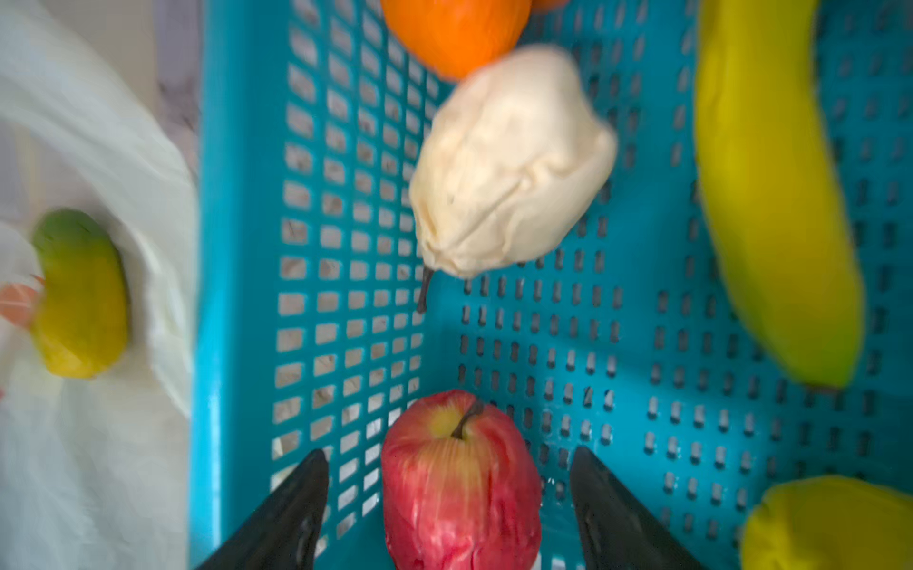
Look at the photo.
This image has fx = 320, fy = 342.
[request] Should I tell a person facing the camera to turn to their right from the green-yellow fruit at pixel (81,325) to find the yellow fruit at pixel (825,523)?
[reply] No
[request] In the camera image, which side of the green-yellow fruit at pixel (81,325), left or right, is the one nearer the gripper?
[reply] Right
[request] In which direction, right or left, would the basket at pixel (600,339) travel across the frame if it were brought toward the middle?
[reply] Left
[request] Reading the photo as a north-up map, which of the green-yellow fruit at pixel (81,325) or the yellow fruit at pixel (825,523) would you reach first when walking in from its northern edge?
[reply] The green-yellow fruit
